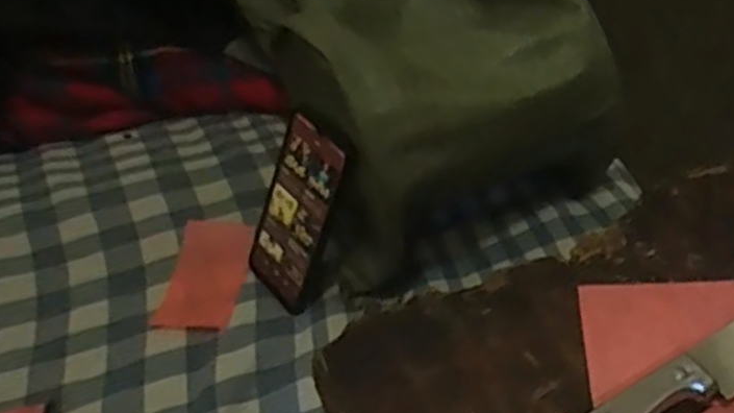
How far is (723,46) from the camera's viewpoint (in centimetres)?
139.9

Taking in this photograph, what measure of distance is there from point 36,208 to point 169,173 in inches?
4.91

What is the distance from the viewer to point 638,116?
56.38 inches

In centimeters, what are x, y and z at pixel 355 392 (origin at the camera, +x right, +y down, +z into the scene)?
(-0.4, 9.2, 37.6)

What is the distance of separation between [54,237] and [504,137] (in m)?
0.435

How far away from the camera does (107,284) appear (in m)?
0.720

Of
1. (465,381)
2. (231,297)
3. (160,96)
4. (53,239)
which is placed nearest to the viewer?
(465,381)

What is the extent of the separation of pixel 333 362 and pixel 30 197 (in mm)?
510

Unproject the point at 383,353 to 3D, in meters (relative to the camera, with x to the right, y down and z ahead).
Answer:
(0.010, 0.075, 0.391)

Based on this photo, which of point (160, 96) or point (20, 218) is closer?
point (20, 218)

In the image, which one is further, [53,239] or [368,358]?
[53,239]

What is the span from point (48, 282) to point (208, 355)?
18.2cm

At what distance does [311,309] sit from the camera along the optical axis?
2.164 feet

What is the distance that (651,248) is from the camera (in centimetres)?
41.4

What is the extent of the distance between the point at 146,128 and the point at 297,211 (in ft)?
0.929

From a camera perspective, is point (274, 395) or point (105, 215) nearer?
point (274, 395)

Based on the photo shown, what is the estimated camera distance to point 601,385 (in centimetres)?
35.8

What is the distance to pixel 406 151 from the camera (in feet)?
1.871

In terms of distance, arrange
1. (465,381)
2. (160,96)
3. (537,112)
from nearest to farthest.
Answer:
(465,381), (537,112), (160,96)

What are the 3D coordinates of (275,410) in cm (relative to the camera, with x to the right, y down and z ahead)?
(-6.8, 15.7, 59.7)

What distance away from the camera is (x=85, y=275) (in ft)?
2.388

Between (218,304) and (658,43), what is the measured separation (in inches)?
42.61

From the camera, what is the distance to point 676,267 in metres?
0.404
